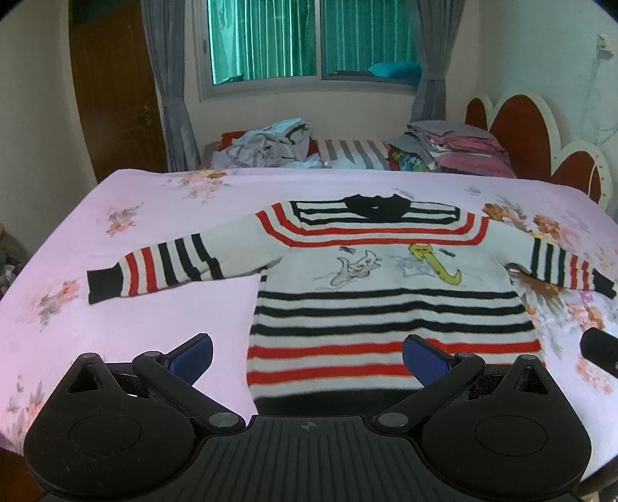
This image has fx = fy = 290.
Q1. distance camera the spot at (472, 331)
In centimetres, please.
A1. 35.8 cm

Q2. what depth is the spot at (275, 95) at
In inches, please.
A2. 69.3 in

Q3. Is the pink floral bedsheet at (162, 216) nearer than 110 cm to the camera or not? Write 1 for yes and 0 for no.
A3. 1

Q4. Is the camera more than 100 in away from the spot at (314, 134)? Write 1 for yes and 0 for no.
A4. 0

